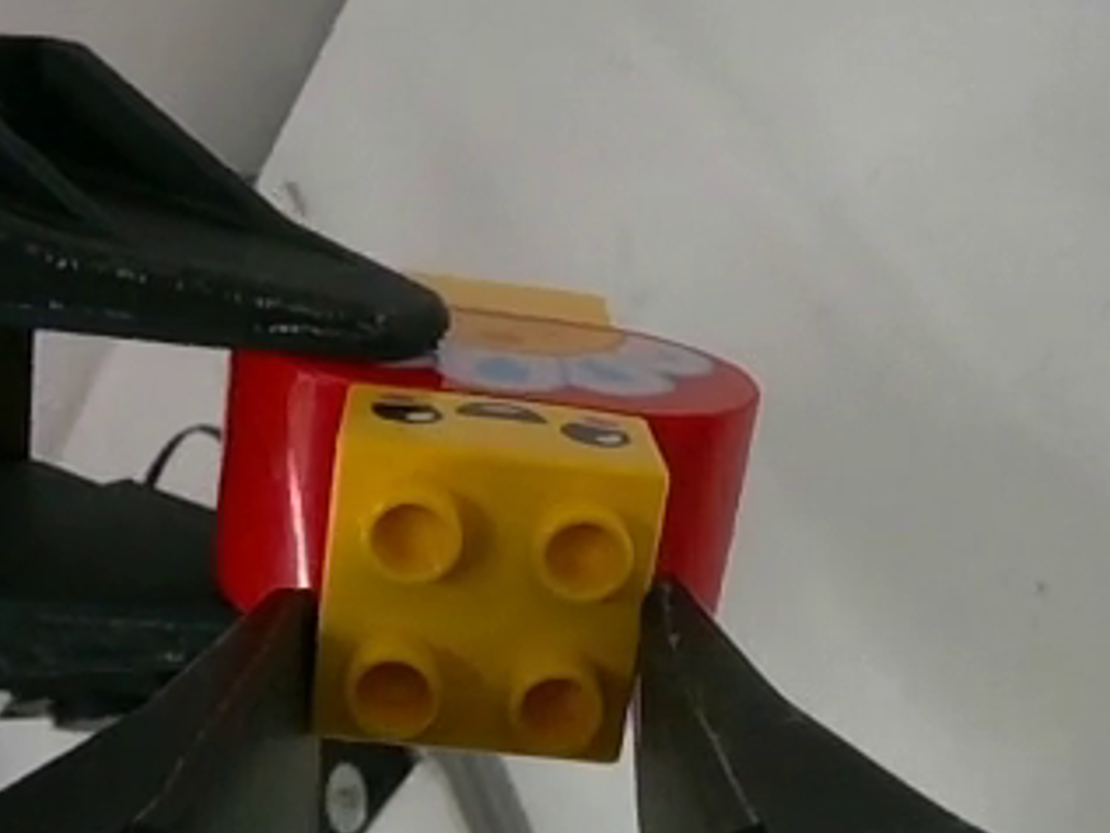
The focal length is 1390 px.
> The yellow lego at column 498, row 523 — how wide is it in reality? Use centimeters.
3.1
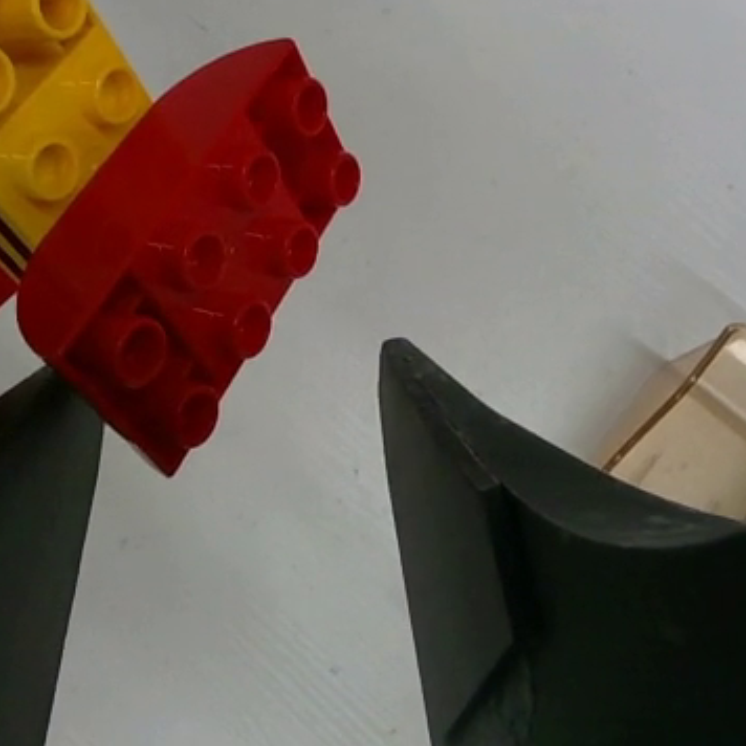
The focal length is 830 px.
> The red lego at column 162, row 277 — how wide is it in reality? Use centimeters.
3.5
